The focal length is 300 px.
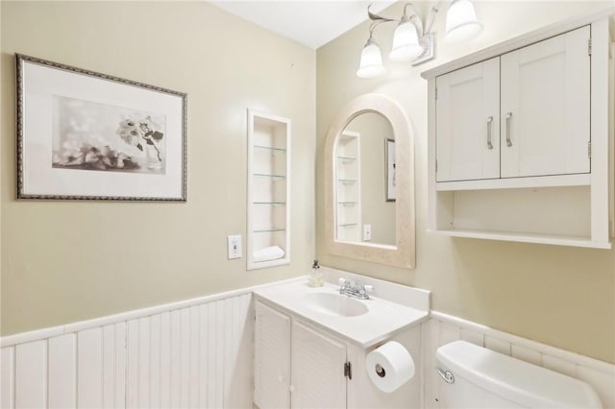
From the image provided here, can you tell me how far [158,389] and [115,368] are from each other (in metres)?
0.25

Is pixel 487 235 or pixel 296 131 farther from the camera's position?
pixel 296 131

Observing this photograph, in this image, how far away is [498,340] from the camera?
1.26m

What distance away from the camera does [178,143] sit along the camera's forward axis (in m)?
1.57

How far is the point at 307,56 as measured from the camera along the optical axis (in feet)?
7.07

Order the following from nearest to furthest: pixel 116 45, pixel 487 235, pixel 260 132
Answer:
pixel 487 235 < pixel 116 45 < pixel 260 132

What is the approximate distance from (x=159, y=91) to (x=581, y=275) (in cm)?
199

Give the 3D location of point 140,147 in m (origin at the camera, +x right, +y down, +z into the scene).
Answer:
(-0.83, -0.28, 1.47)

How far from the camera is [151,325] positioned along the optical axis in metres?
1.49

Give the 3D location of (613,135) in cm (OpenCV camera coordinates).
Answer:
(104, -23, 100)

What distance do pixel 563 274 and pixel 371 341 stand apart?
77 centimetres

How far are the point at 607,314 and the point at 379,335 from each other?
79cm

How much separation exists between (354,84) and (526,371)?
1691 millimetres

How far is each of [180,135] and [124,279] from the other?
2.53 ft

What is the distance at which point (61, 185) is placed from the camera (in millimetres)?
1262

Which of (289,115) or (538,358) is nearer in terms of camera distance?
(538,358)

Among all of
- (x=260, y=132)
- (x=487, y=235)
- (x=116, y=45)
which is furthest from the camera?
(x=260, y=132)

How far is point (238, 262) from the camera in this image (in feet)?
5.92

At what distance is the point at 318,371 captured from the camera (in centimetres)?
139

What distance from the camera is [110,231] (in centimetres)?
138

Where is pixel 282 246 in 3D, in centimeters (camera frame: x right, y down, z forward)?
(-17, 29, 203)

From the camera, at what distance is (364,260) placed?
1.83m

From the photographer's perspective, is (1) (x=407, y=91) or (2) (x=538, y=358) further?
(1) (x=407, y=91)
